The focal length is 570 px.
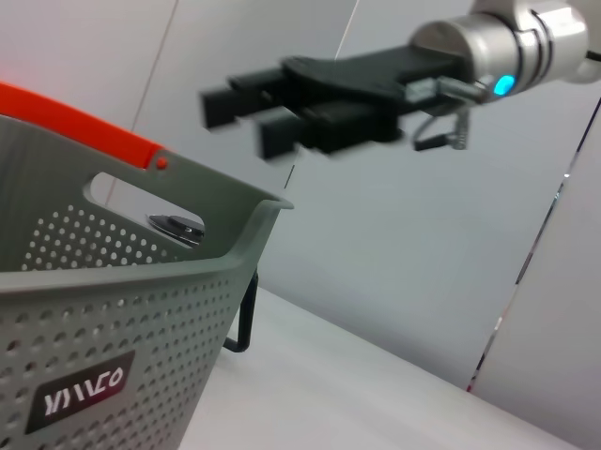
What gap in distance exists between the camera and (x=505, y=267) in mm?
847

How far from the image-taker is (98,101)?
1.722ft

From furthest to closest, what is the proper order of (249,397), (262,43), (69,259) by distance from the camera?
(262,43), (249,397), (69,259)

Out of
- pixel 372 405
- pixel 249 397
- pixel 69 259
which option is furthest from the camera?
pixel 372 405

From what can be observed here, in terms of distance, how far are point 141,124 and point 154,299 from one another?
1.208 ft

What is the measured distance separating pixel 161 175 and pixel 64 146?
86 millimetres

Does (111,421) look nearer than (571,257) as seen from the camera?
Yes

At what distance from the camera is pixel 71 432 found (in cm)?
23.9

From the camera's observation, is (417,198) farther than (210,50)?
Yes

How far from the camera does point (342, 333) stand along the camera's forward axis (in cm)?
85.0

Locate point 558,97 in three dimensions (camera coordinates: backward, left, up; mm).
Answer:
(-822, -375, 187)

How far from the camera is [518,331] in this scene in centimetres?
84.4

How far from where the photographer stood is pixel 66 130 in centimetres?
45.5

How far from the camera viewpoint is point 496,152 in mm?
845

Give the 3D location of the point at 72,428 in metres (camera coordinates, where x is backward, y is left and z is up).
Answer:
(-0.239, 0.092, -0.083)

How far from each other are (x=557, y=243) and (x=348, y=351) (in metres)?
0.340

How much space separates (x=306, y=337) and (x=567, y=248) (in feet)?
1.303

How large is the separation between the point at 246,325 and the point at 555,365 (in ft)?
1.685

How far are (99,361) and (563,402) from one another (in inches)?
30.60

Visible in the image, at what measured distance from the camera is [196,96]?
0.644 meters

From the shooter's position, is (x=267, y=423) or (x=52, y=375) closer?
(x=52, y=375)

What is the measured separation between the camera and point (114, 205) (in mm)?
610

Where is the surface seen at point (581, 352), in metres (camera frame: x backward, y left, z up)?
(-0.821, -0.408, -0.175)
